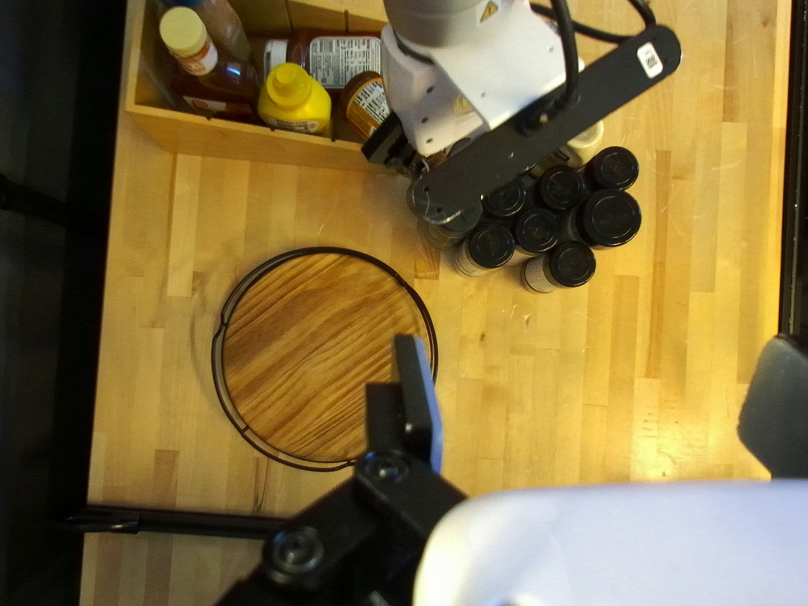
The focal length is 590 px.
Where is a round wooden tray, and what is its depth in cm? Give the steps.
Position in the image: (316, 312)
Edges: (240, 431), (392, 270)
Span in pixels = √((392 - 240)² + (431 - 270)²) = 221 px
Real span ≈ 24.4 cm
Depth = focal length · real span / span in pixels = 590 · 24.4 / 221 = 65.1 cm
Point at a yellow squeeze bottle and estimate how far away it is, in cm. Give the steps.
Position in the image: (293, 100)
Edges: (290, 130), (302, 68)
Span in pixels = √((302 - 290)² + (130 - 68)²) = 63 px
Real span ≈ 6.2 cm
Depth = focal length · real span / span in pixels = 590 · 6.2 / 63 = 58.1 cm
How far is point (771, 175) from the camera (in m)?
0.667
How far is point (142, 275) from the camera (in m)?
0.679
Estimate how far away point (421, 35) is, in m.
0.334
